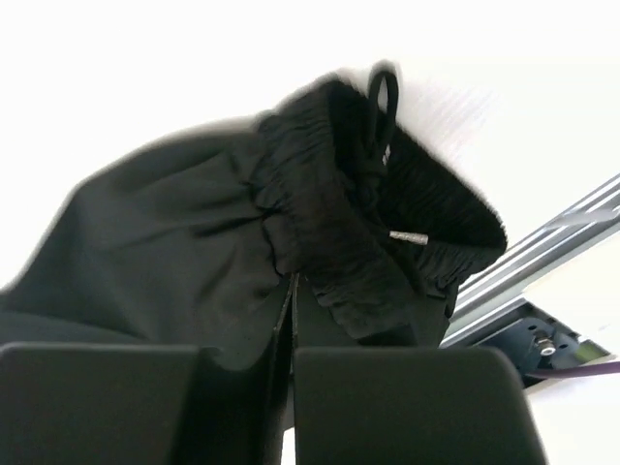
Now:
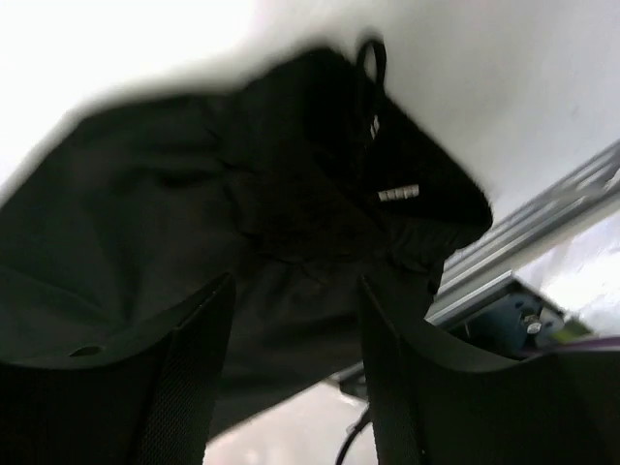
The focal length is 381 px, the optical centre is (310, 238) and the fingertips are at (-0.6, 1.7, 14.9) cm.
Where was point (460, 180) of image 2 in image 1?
[472, 205]
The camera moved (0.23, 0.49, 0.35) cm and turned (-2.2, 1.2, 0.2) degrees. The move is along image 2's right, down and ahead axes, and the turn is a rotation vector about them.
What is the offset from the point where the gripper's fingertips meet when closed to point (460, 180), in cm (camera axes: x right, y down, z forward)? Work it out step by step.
Match in image 1: (472, 205)
Lens distortion: small
Corrected for the turn = (472, 205) rotated by (2.2, -1.2, -0.2) degrees = (463, 190)
Parallax in y = 190 - 180 = 10 px
Pixels from centre = 190 - 238 = -48 px
Depth = (focal length * move down - pixels from centre * move ahead) / parallax = (381 * 0.49 - (-48) * 0.35) / 10 = (186.69 - (-16.8)) / 10 = 203.49 / 10 = 20.3 cm
Right of the camera = (x - centre x) * depth / focal length = (460 - 310) * 20.3 / 381 = 8.0 cm
Down from the camera = (y - centre y) * depth / focal length = (180 - 238) * 20.3 / 381 = -3.1 cm
Offset = (right, down, depth) - fingertips = (8.0, -3.1, 20.3) - (-0.6, 1.7, 14.9) = (8.6, -4.8, 5.4) cm
Between the fingers? no
